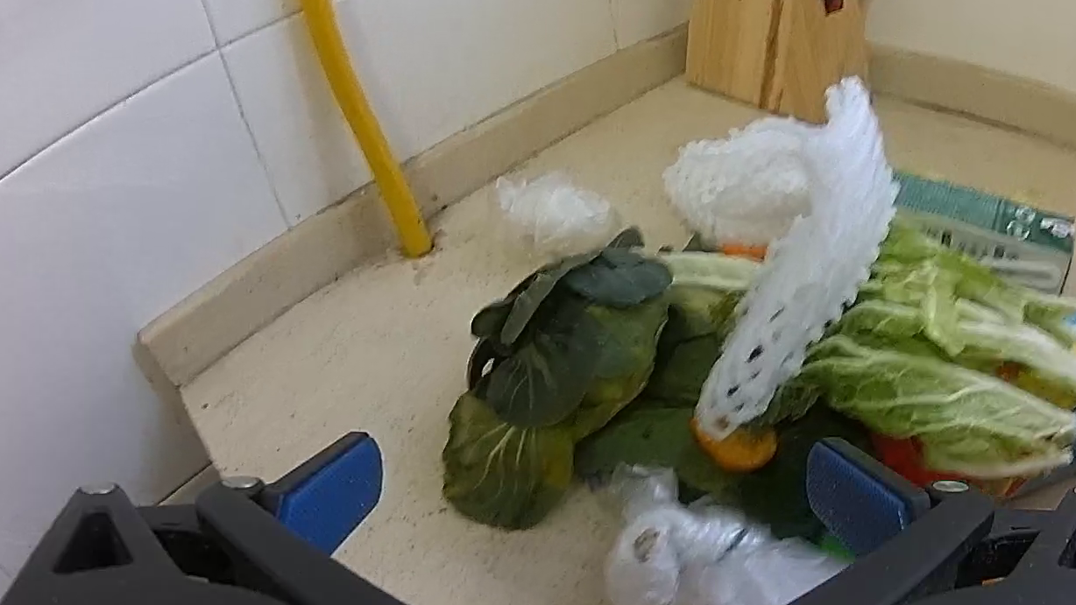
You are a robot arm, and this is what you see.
Operator: Could you tell me the width of the dark green leaf near <542, 383>?
Robot: 5.3 cm
Operator: Tell me which of the dark green leaf near <542, 383> and the wooden knife block sits nearer to the lens.
Robot: the dark green leaf
Operator: Length of the straight line joining the dark green leaf near <542, 383> and the wooden knife block near <766, 43>?
Robot: 35.7 cm
